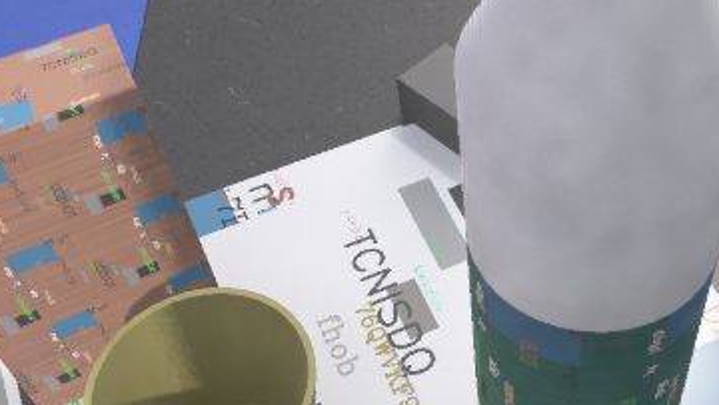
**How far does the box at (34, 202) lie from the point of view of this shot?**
41.6 cm.

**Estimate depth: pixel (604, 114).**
25.9 cm.

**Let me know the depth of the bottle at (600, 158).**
26.4 cm.

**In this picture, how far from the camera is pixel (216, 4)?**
67.8 cm.

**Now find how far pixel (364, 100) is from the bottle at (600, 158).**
35.7 cm.

